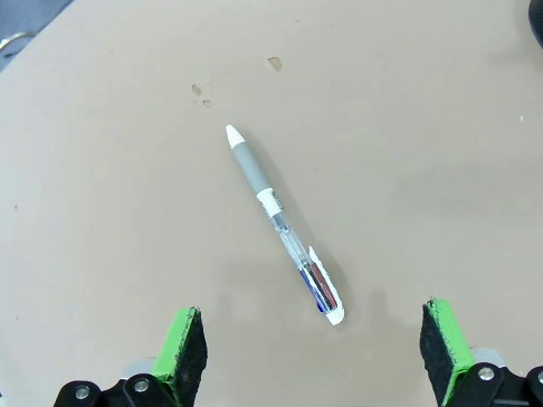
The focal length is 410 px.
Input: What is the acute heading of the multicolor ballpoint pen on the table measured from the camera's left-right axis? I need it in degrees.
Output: Approximately 61 degrees
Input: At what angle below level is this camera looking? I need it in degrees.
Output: Approximately 76 degrees
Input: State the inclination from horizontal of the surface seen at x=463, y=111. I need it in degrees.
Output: Approximately 0 degrees
